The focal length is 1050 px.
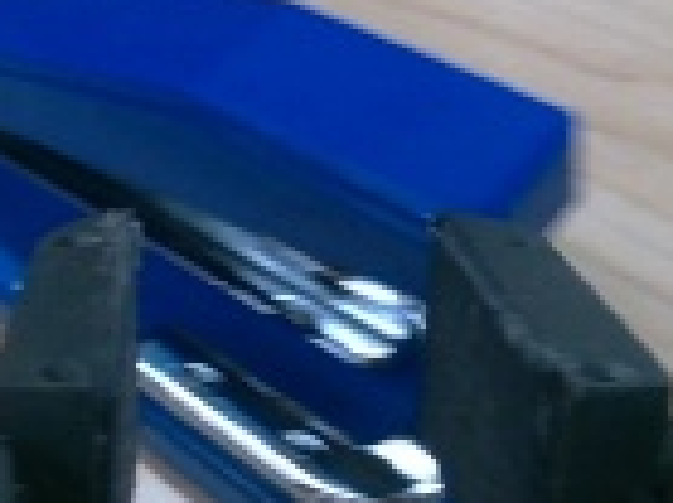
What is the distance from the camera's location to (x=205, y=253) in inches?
5.70

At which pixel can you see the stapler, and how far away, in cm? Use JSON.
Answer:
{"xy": [220, 195], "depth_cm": 12.5}

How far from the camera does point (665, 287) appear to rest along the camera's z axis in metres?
0.174

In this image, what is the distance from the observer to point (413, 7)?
0.733ft

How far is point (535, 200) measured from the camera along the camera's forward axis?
102 millimetres

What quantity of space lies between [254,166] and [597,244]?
0.081 meters

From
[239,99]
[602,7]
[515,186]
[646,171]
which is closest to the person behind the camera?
[515,186]

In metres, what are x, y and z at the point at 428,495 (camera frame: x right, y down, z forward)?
(0.011, 0.031, 0.135)

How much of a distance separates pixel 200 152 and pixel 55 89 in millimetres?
32

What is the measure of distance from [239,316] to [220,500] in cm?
2.6

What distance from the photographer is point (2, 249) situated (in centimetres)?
16.4

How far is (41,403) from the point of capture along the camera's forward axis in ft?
0.227

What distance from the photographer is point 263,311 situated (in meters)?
0.145

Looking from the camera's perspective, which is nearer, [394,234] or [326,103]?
[394,234]

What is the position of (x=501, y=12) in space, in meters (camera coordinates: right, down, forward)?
(0.033, -0.049, 0.222)

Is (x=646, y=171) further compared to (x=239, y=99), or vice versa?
(x=646, y=171)

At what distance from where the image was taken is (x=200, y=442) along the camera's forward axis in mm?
145

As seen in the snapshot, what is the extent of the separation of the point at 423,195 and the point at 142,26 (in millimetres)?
63
